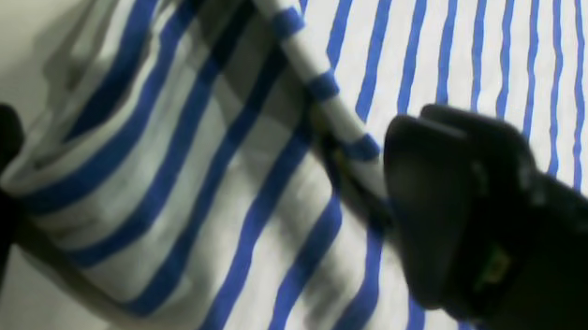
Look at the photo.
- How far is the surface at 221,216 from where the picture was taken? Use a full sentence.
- Relative to the camera, the surface at 221,216 sits at a depth of 11.7 cm.
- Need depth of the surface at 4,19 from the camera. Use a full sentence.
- As far as I can tell, the surface at 4,19 is 10.5 cm from the camera.
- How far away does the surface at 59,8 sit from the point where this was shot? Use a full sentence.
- From where the picture was taken, the surface at 59,8 is about 11.2 cm away.
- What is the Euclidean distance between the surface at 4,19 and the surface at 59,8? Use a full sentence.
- The distance of the surface at 4,19 from the surface at 59,8 is about 1.3 cm.
